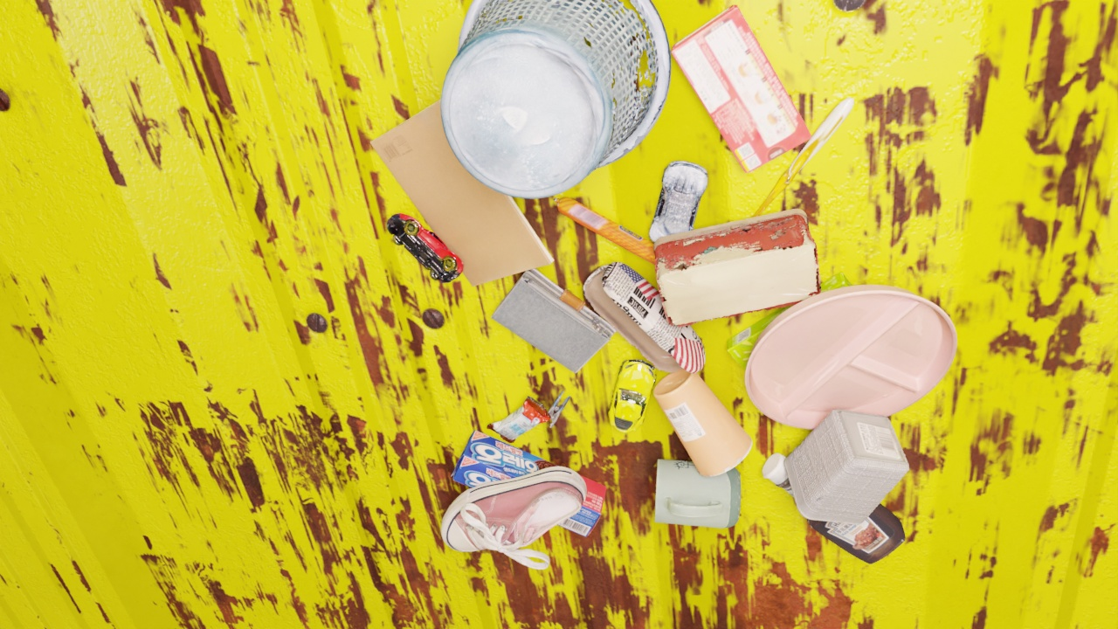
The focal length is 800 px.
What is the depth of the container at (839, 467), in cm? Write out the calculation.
Opposite edges: (784, 466), (909, 466)
Physical span ≈ 14.7 cm
Apparent span = 909 − 784 = 125 px
Distance from the camera = focal length × physical span ÷ apparent span = 800 × 14.7 ÷ 125 = 94.1 cm
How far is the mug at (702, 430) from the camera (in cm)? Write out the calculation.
Opposite edges: (674, 372), (731, 469)
Physical span ≈ 14.0 cm
Apparent span = √((731 − 674)² + (469 − 372)²) = 113 px
Distance from the camera = focal length × physical span ÷ apparent span = 800 × 14.0 ÷ 113 = 99.1 cm
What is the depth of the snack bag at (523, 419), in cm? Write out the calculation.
Opposite edges: (500, 436), (541, 405)
Physical span ≈ 6.8 cm
Apparent span = √((541 − 500)² + (436 − 405)²) = 51 px
Distance from the camera = focal length × physical span ÷ apparent span = 800 × 6.8 ÷ 51 = 106.7 cm
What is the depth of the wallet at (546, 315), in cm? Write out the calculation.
Opposite edges: (510, 290), (599, 350)
Physical span ≈ 13.0 cm
Apparent span = √((599 − 510)² + (350 − 290)²) = 107 px
Distance from the camera = focal length × physical span ÷ apparent span = 800 × 13.0 ÷ 107 = 97.2 cm
